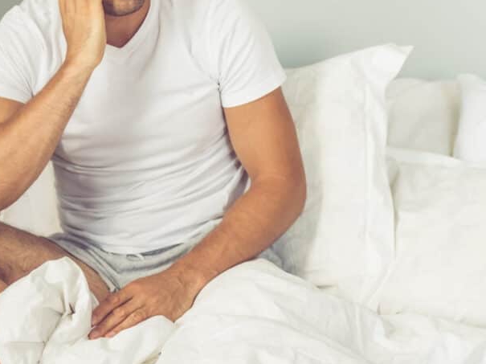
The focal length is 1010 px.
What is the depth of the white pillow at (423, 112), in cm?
218.4
